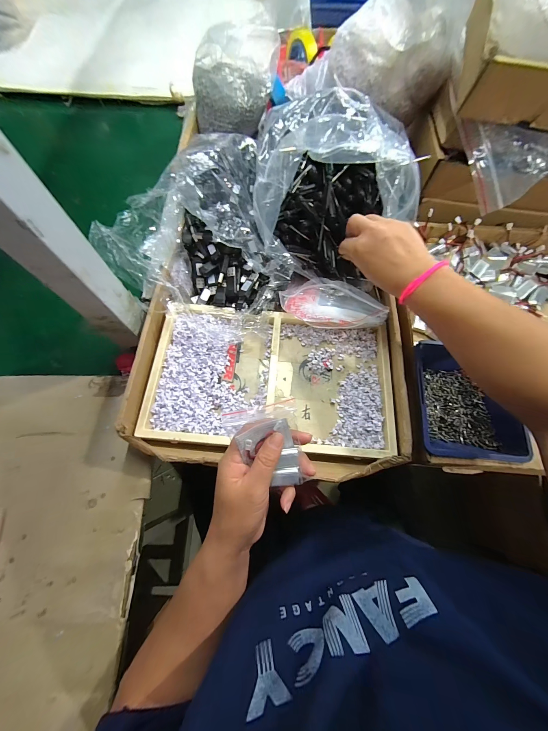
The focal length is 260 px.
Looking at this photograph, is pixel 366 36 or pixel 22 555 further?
pixel 366 36

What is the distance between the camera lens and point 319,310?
386 millimetres

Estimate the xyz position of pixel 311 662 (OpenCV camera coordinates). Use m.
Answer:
(0.025, 0.196, 0.171)

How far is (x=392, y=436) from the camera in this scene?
326 millimetres

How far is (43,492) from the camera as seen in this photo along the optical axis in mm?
319

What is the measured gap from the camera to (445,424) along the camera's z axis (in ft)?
1.122

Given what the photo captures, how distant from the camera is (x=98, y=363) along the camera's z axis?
427 millimetres

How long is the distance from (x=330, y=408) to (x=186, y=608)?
0.253 m

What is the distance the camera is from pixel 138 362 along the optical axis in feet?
1.062

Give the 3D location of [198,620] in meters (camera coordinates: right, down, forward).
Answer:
(-0.066, 0.220, 0.224)

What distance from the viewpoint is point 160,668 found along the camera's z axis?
0.711ft

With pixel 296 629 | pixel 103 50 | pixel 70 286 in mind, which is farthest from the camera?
pixel 103 50

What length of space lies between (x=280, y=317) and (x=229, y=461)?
0.221m

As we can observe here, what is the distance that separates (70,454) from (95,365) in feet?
0.489

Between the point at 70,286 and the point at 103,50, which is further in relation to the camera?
the point at 103,50

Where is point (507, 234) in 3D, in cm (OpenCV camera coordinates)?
(37.8, -21.3, 42.0)

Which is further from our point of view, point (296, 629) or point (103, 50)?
point (103, 50)

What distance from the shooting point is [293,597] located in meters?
0.225

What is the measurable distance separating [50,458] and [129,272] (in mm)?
256

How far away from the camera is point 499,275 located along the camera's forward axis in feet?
1.386

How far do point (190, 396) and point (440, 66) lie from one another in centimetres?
59.9

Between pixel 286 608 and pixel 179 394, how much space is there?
0.819 ft

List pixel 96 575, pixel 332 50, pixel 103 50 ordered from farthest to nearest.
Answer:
1. pixel 103 50
2. pixel 332 50
3. pixel 96 575
